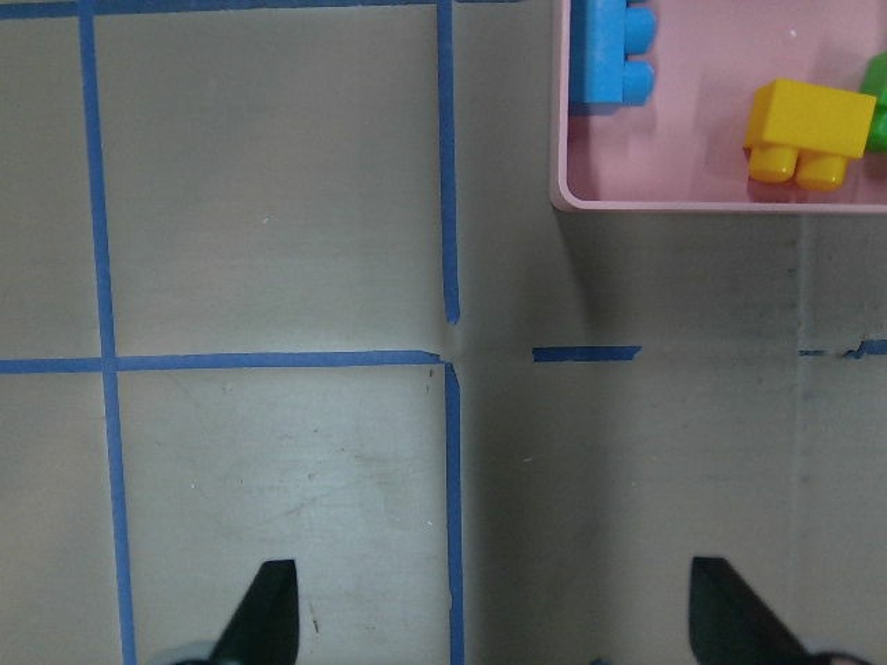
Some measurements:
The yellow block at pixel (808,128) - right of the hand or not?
Yes.
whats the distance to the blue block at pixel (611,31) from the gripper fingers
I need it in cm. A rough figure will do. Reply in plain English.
Distance from the fingertips to the blue block at pixel (611,31): 35 cm.
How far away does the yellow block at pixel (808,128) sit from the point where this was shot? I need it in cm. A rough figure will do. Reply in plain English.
The yellow block at pixel (808,128) sits 39 cm from the camera.
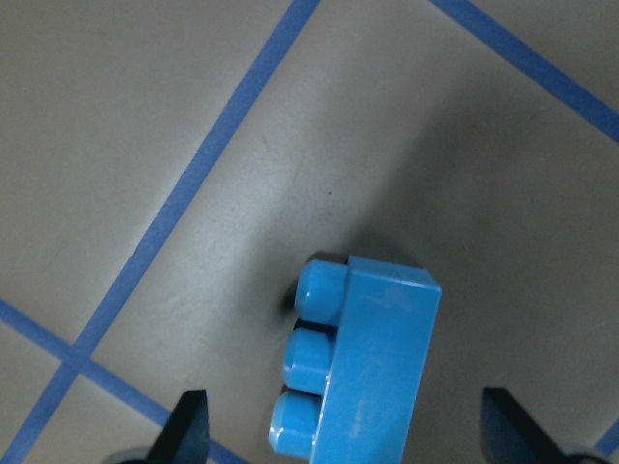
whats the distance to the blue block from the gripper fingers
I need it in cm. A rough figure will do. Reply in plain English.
Distance from the fingertips to the blue block: 3 cm.
